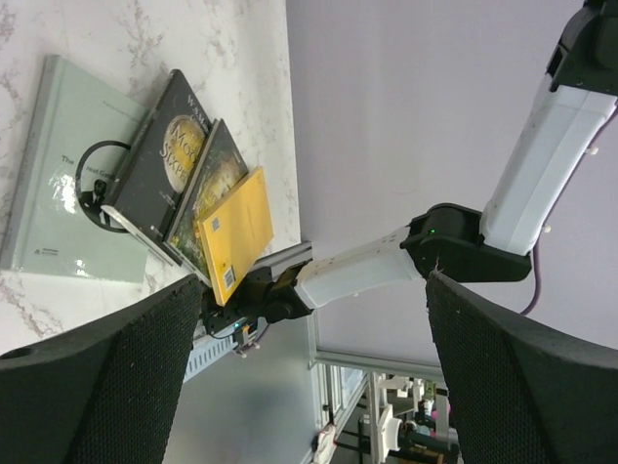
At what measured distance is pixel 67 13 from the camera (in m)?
0.410

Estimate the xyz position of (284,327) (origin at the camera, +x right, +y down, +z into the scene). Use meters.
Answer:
(-0.053, 0.208, 0.830)

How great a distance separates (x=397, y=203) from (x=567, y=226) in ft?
1.073

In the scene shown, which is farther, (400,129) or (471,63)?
(400,129)

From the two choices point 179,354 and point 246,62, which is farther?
point 246,62

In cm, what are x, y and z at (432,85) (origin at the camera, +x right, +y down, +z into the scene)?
(25.1, -29.9, 77.4)

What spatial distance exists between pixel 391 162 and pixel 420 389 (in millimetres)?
965

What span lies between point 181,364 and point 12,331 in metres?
0.340

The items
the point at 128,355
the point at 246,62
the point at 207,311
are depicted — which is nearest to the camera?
the point at 128,355

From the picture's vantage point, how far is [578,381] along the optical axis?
0.061m

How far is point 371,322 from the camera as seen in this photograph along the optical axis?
0.911 meters

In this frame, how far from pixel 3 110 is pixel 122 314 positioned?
0.371m

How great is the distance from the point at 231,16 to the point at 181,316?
2.232ft

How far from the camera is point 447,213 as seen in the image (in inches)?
18.78

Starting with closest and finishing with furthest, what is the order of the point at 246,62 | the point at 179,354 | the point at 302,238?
the point at 179,354
the point at 246,62
the point at 302,238

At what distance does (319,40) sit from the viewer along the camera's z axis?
85.8cm

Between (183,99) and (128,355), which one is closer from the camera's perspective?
(128,355)

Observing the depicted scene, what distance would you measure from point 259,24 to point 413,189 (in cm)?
45.7

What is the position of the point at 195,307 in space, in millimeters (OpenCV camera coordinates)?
(-43, 28, 144)

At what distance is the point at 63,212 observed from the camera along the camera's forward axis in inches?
15.20

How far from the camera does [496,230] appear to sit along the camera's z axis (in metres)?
0.416

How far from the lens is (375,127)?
32.95 inches

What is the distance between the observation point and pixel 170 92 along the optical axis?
48.5 centimetres
